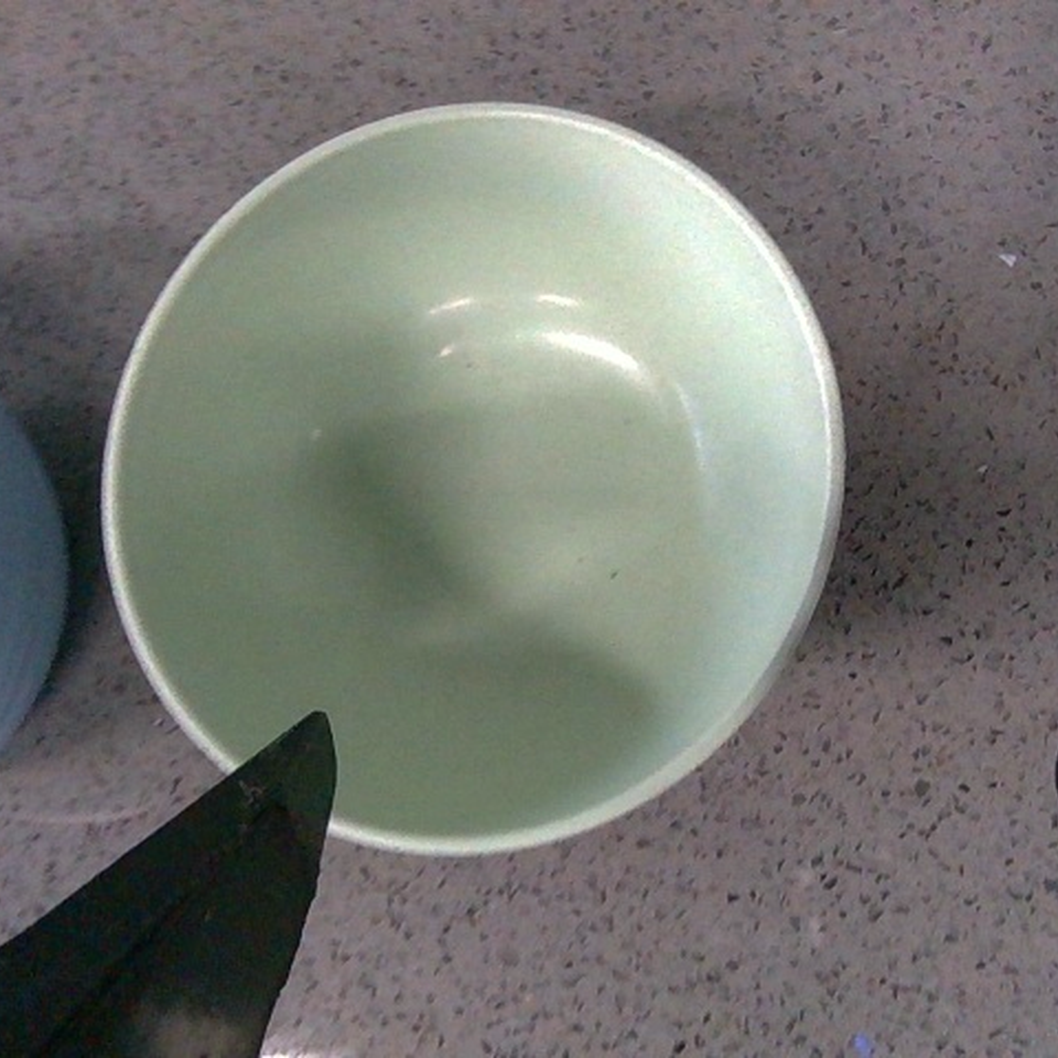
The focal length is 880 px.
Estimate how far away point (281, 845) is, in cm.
8.5
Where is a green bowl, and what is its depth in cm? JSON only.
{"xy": [470, 483], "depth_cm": 20.8}
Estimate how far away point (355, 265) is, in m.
0.179
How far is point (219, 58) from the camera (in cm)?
23.2
